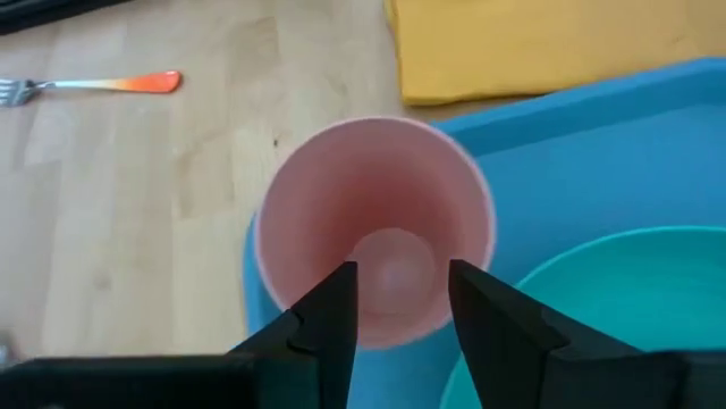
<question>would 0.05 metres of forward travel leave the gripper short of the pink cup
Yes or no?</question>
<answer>Yes</answer>
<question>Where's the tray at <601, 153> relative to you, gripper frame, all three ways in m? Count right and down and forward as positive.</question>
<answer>(0.139, -0.009, 0.133)</answer>
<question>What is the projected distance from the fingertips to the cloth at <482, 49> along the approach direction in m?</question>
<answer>0.191</answer>
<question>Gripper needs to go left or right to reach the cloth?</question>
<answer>right</answer>
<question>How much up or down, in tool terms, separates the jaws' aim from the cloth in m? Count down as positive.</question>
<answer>-0.073</answer>
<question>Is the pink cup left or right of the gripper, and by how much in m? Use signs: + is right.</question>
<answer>-0.005</answer>
